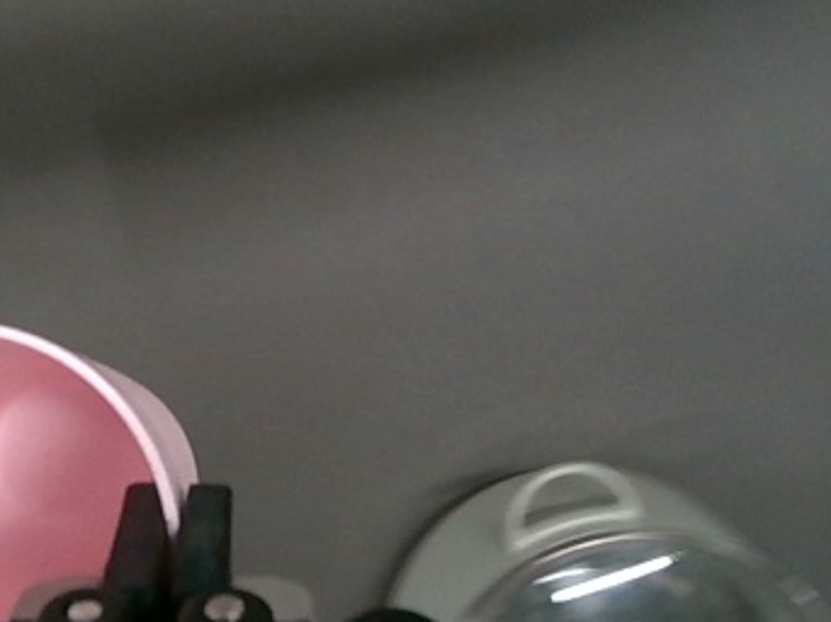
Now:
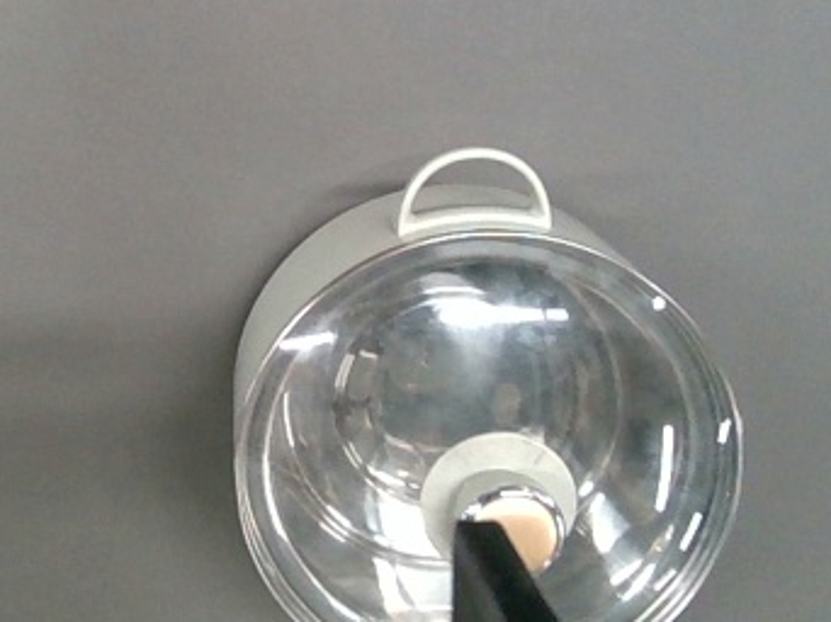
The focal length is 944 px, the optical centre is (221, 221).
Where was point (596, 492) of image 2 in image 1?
out of view
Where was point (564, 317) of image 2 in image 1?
[668, 571]
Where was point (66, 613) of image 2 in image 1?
out of view
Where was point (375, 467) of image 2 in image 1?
out of view
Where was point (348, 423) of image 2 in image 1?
out of view
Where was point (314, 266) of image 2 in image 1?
[444, 581]
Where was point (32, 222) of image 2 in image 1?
hidden
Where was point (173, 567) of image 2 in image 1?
out of view
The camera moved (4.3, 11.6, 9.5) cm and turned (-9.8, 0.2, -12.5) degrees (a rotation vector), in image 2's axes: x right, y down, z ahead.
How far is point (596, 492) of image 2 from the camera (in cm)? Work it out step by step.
Match in image 1: out of view, so can't triangulate
Estimated depth: about 51.4 cm
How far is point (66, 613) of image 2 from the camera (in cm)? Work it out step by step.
Match in image 1: out of view, so can't triangulate
Estimated depth: about 62.1 cm
